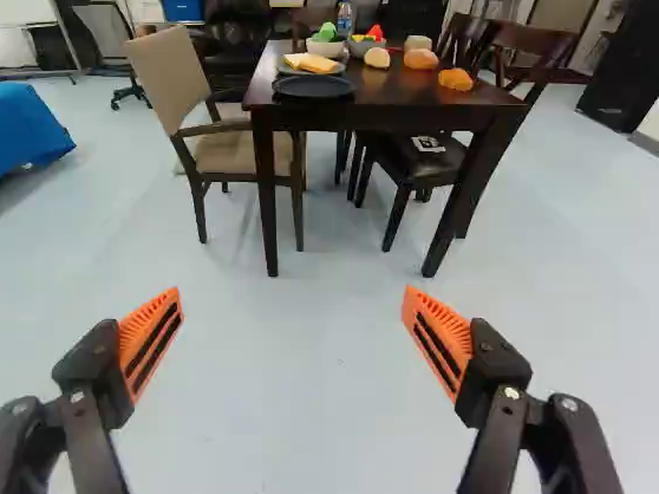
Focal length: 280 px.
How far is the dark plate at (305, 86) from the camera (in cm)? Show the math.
True size ≈ 23.1 cm
Endpoints: (273, 86), (353, 86)
Size in the image = 353 − 273 = 80 px
Distance from the camera = focal length × true size / size in the image = 280 × 23.1 / 80 = 80.8 cm
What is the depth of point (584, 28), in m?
3.790
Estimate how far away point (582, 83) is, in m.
3.662
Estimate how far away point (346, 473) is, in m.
0.702
